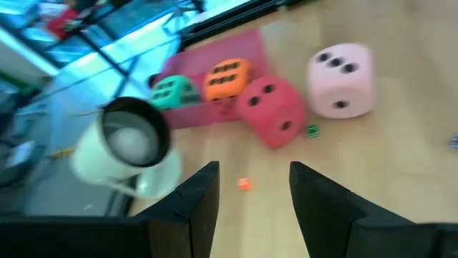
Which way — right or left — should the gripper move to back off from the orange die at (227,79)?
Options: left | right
right
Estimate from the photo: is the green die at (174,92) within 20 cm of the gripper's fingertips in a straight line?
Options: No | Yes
No
